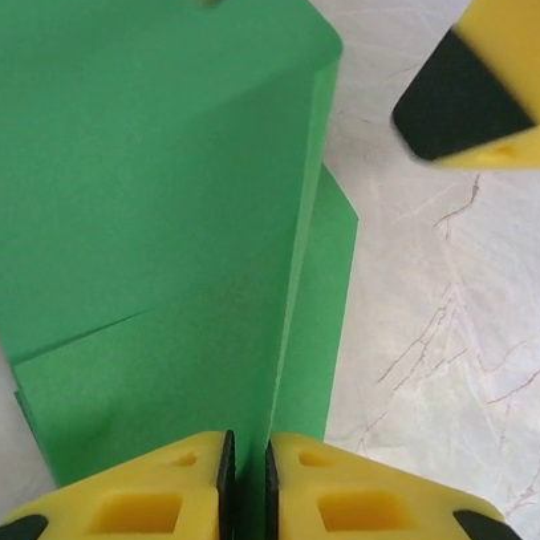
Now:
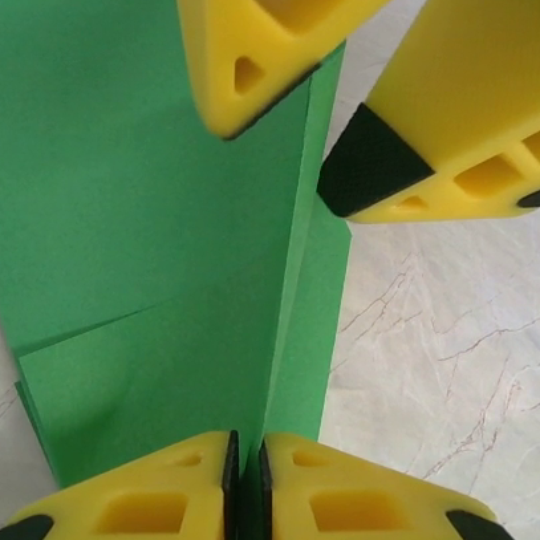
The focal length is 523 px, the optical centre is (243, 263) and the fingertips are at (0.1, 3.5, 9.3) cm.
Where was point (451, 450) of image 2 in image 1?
[510, 505]
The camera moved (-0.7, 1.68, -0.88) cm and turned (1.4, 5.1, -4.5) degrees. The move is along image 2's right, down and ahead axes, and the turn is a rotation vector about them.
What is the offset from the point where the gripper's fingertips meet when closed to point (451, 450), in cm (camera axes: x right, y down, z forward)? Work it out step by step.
In image 1: (510, 505)
Lens distortion: small
Corrected for the turn = (510, 505) rotated by (-1.4, -5.1, 4.5) degrees = (437, 529)
Disparity in y = 529 - 450 = 79 px
Pixels from centre = 529 - 263 = 266 px
Depth = (focal length * move down - pixels from centre * move ahead) / disparity = (523 * 1.68 - 266 * (-0.88)) / 79 = (878.64 - (-234.08)) / 79 = 1112.72 / 79 = 14.1 cm
Right of the camera = (x - centre x) * depth / focal length = (451 - 243) * 14.1 / 523 = 5.6 cm
Down from the camera = (y - centre y) * depth / focal length = (450 - 263) * 14.1 / 523 = 5.0 cm
From the fingertips = (right, down, depth) - fingertips = (5.6, 5.0, 14.1) - (0.1, 3.5, 9.3) = (5.5, 1.5, 4.8) cm
Between the fingers? no
